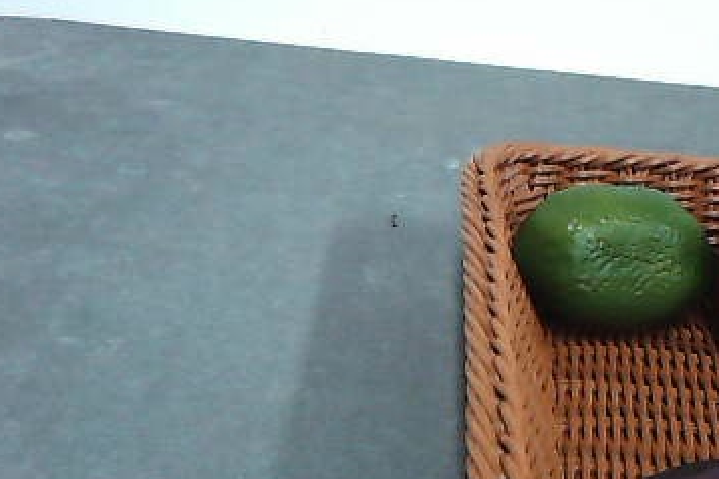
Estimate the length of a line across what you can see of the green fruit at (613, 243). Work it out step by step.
Actual span ≈ 5.7 cm
Endpoints: (613, 186), (613, 331)
Span in pixels = 331 - 186 = 145 px
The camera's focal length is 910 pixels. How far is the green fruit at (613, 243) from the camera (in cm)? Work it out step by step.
Depth = focal length · actual span / span in pixels = 910 · 5.7 / 145 = 35.8 cm
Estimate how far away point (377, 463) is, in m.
0.311
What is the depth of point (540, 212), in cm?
35.6
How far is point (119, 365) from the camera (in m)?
0.341
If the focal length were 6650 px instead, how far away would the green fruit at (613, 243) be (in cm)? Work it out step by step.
Depth = focal length · actual span / span in pixels = 6650 · 5.7 / 145 = 261.4 cm
